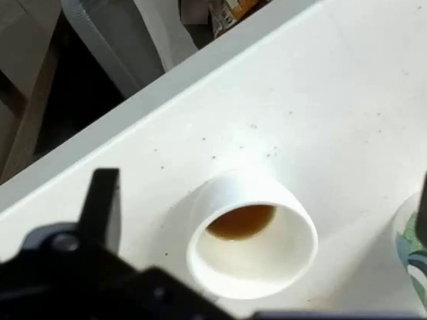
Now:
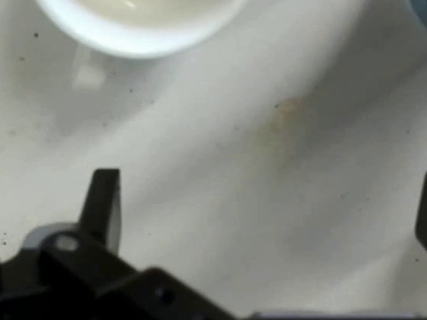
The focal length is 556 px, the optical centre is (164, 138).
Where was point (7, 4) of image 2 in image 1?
[154, 237]
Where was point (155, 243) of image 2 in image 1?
out of view
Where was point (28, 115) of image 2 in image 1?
hidden
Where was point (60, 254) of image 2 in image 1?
on the gripper
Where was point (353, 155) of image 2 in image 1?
out of view
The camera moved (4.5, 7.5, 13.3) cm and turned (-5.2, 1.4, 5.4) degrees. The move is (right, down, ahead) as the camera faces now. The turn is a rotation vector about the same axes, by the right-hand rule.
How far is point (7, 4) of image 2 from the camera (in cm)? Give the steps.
In image 1: (154, 237)
Lens distortion: small
With the camera's turn undone = (154, 237) rotated by (5.2, -1.4, -5.4) degrees = (148, 187)
Shift in y = 187 − 4 = 183 px
Pixels from centre = 187 − 138 = 49 px
Depth = (focal length × move down − pixels from centre × move ahead) ÷ shift = (556 × 7.5 − 49 × 13.3) ÷ 183 = (4170 − 651.7) ÷ 183 = 3518.3 ÷ 183 = 19.2 cm
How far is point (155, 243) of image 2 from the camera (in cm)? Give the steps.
In image 1: out of view, so can't triangulate
Depth ≈ 26.0 cm
